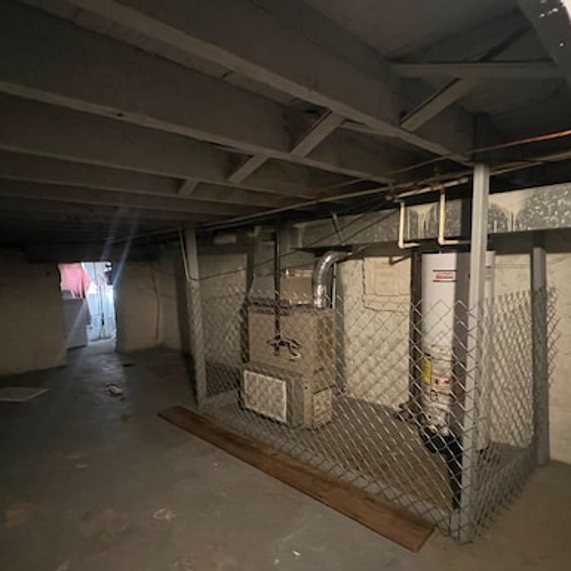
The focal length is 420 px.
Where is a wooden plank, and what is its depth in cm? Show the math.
Location: (307, 481)
Opposite edges: (165, 410), (426, 540)
Span in pixels = sqrt((426 - 165)^2 + (540 - 410)^2) = 292 px
Real span: about 171.3 cm
Depth = focal length * real span / span in pixels = 420 * 171.3 / 292 = 246.4 cm
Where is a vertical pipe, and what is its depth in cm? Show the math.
Location: (473, 358)
Opposite edges: (464, 542), (482, 165)
Span in pixels = sqrt((482 - 464)^2 + (542 - 165)^2) = 377 px
Real span: about 185.4 cm
Depth = focal length * real span / span in pixels = 420 * 185.4 / 377 = 206.5 cm
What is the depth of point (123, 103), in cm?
144.4
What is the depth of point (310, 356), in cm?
305.3
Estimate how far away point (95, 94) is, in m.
1.402
